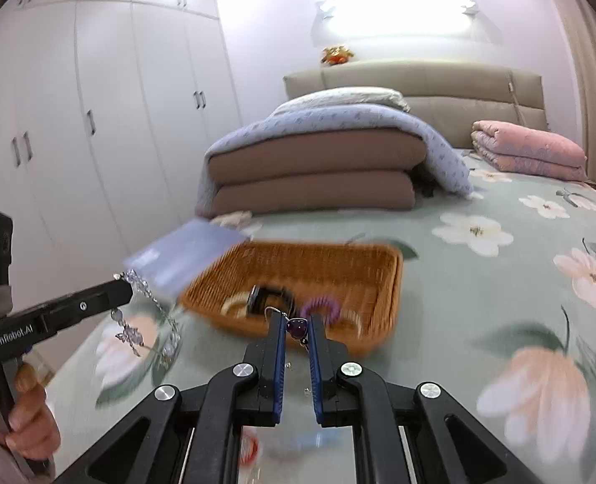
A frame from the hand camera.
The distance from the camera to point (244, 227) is 68.7cm.
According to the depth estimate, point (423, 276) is 37.7cm from the camera.
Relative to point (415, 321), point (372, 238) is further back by 21.9cm.
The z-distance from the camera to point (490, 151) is 93.3cm.
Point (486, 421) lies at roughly 14.9cm from the camera.
